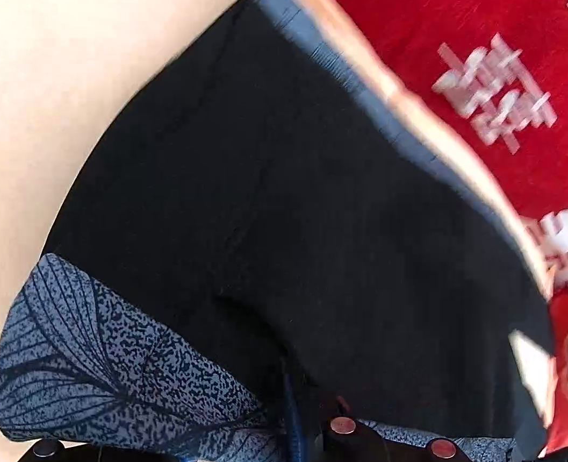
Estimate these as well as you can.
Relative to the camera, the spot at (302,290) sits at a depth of 7.4in.
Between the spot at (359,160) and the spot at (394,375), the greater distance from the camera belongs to the spot at (359,160).
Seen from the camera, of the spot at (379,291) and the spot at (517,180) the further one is the spot at (517,180).
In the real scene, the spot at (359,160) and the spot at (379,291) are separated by 4.5in, point to point.
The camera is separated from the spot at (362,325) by 8.2in.
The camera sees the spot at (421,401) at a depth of 8.6in.
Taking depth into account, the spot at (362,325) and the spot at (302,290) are 2.2in apart.
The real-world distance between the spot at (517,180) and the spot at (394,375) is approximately 18.2in.
